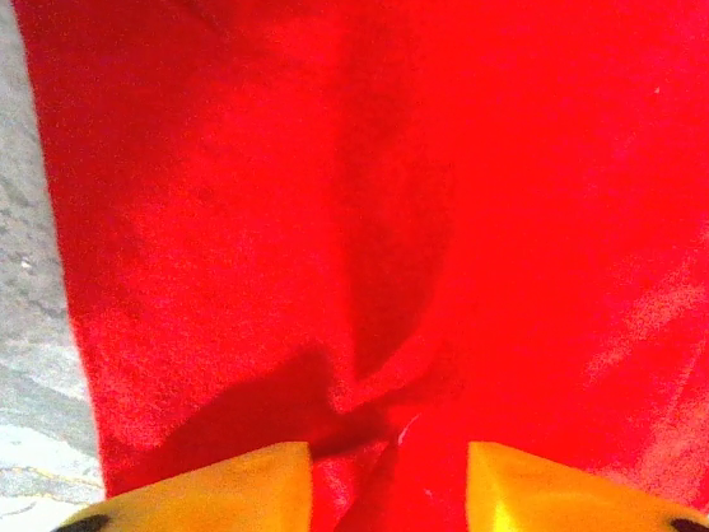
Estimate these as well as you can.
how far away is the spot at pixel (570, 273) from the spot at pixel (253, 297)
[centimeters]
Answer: The spot at pixel (253, 297) and the spot at pixel (570, 273) sit about 6.2 centimeters from each other.
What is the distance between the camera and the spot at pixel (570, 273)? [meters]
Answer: The spot at pixel (570, 273) is at a depth of 0.098 meters.
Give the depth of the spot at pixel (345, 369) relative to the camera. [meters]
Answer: Seen from the camera, the spot at pixel (345, 369) lies at a depth of 0.096 meters.
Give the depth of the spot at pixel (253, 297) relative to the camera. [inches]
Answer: The distance between the lens and the spot at pixel (253, 297) is 3.4 inches.
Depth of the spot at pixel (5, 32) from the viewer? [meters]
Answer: The spot at pixel (5, 32) lies at roughly 0.066 meters from the camera.
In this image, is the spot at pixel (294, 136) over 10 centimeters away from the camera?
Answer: No.
